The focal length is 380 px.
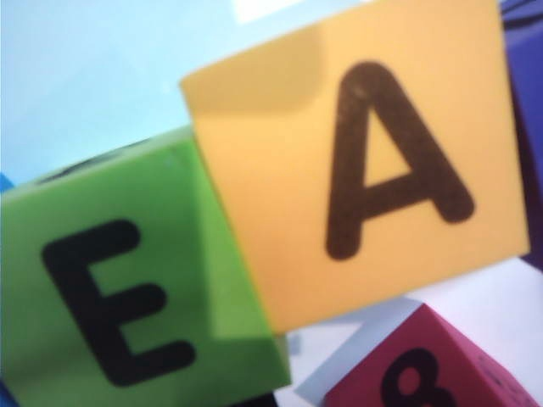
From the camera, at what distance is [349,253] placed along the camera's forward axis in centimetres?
6.8

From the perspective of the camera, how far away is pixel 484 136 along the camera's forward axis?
6.3 cm

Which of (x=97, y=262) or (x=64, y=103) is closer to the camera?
(x=97, y=262)

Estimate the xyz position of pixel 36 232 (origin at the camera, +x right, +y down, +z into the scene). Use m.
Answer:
(-0.039, 0.005, 0.063)

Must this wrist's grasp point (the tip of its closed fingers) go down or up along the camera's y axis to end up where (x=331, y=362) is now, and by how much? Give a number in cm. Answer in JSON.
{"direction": "down", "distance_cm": 1.8}

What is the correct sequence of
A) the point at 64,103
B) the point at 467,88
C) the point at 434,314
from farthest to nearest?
the point at 434,314 > the point at 64,103 > the point at 467,88

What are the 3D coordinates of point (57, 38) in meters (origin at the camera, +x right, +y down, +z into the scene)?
(-0.056, -0.042, 0.098)

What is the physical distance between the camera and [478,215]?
68mm

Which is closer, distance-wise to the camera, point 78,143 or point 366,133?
point 366,133

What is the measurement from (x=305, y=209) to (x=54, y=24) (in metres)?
0.083

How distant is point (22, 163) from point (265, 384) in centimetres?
8.9

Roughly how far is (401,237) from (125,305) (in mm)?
50

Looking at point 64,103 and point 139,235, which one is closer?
point 139,235

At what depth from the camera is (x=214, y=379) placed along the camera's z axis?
73 mm

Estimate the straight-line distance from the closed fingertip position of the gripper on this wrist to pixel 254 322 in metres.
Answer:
0.030

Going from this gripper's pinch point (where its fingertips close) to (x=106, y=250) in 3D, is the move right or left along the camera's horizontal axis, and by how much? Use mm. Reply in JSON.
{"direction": "left", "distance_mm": 20}

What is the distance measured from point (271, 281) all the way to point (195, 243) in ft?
0.050

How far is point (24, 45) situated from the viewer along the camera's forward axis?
9.8 cm

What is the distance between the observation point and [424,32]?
0.057m

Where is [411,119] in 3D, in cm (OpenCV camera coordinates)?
(2.1, -1.4, 6.1)

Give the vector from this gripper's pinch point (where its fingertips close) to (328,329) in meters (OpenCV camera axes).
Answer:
(0.027, 0.005, 0.039)

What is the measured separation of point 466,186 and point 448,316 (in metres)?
0.087

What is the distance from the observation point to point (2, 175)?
106 millimetres

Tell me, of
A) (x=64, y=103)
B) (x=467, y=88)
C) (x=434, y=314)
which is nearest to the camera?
(x=467, y=88)

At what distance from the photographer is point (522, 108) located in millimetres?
62

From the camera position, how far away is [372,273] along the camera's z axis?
0.070 m

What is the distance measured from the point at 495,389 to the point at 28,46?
0.148m
